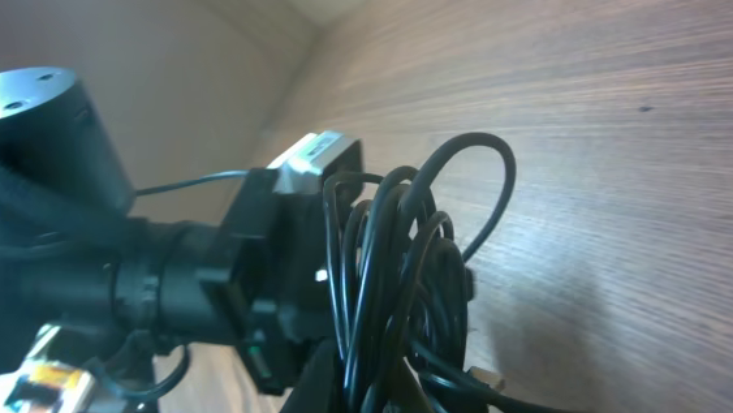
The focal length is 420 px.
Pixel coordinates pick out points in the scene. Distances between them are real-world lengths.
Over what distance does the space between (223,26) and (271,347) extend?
876 mm

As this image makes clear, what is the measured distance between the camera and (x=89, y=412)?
2060 mm

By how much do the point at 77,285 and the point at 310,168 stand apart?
119 millimetres

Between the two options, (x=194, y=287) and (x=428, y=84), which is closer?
(x=194, y=287)

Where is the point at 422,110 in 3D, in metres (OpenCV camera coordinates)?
(0.060, -0.104, 0.456)

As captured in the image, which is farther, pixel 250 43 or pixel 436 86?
pixel 250 43

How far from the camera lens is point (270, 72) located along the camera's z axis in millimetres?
937

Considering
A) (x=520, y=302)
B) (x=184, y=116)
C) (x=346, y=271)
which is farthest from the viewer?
(x=184, y=116)

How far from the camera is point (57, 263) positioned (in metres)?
0.184

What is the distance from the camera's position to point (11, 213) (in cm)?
15.9

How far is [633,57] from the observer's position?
27.9cm

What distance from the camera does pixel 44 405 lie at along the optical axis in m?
2.032

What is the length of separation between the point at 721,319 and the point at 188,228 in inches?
9.53

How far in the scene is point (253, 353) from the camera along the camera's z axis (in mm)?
176

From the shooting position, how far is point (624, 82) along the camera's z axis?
0.275 metres

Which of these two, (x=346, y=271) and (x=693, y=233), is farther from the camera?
(x=693, y=233)

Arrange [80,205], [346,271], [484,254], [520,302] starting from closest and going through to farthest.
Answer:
[346,271], [80,205], [520,302], [484,254]

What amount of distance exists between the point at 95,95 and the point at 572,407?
3.018 feet

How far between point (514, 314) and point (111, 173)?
232mm

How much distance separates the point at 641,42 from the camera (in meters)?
0.279

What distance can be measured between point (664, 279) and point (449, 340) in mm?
121

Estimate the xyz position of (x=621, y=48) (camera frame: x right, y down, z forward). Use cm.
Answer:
(17.6, -10.8, 29.0)

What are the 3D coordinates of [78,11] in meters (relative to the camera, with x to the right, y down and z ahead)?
(-0.539, -0.366, 0.775)
